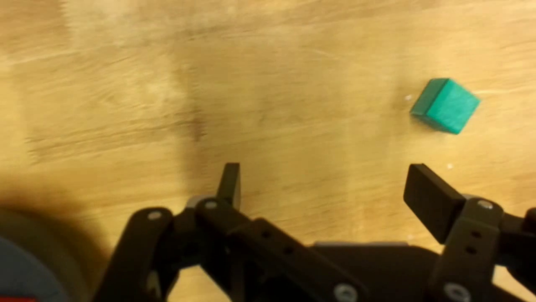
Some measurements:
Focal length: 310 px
In the real world, how wide is the green block? Use centimetres.
4.1 cm
The green block — depth? Use centimetres.
24.3 cm
